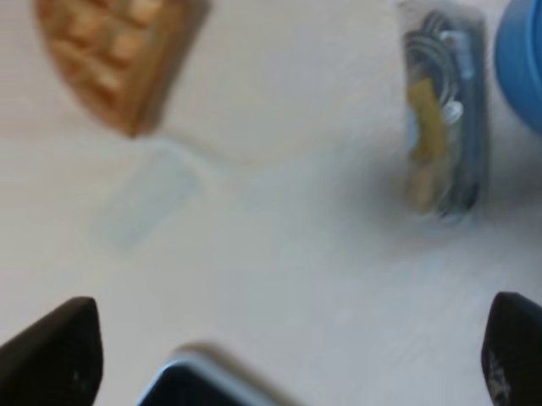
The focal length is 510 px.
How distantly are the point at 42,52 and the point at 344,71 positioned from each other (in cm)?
16.5

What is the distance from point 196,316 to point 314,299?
6.2 centimetres

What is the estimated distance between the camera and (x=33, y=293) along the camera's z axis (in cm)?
27.2

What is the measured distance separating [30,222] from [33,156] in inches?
1.37

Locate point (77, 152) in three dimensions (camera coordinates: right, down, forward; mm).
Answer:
(-104, -25, 279)

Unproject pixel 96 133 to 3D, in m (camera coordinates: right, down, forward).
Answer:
(-0.094, -0.036, 0.281)

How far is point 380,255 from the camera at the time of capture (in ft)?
0.885

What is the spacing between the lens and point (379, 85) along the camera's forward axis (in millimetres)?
278

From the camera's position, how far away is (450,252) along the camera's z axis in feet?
0.879

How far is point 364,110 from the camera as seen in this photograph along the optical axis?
27.8cm

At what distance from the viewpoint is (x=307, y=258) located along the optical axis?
0.889 feet

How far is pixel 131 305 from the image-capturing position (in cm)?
27.1

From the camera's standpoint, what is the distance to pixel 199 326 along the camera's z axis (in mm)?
270
